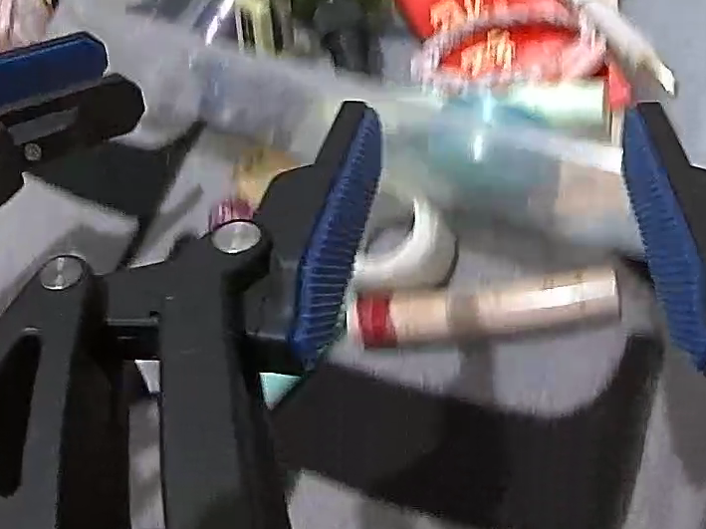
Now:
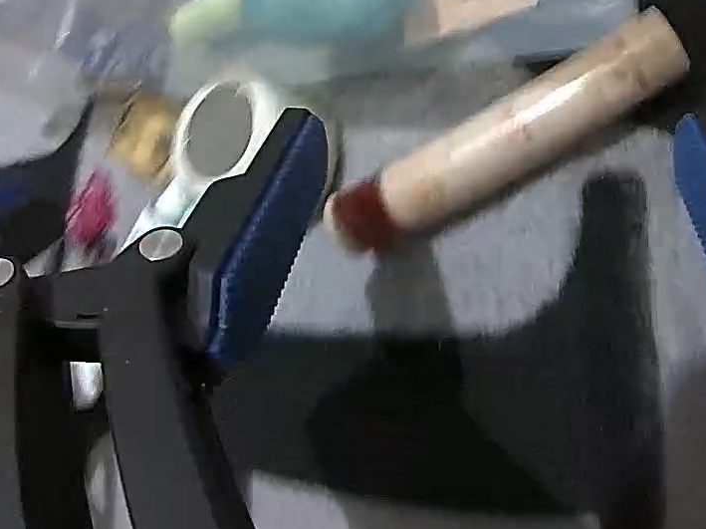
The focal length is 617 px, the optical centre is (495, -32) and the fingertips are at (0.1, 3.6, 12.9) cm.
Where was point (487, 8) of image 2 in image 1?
[593, 205]
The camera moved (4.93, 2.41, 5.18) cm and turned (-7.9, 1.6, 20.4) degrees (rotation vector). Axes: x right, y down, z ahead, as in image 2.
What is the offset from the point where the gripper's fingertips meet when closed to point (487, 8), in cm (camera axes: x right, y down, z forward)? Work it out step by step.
Same point in image 1: (593, 205)
Lens distortion: too large to triangulate
Depth by eye ≈ 12.0 cm
Right of the camera = (x - centre x) · depth / focal length = (487 - 495) · 12.0 / 617 = -0.2 cm
Down from the camera = (y - centre y) · depth / focal length = (8 - (-32)) · 12.0 / 617 = 0.8 cm
From the fingertips = (right, down, depth) - fingertips = (-0.2, 0.8, 12.0) - (0.1, 3.6, 12.9) = (-0.3, -2.8, -0.9) cm
Between the fingers? no
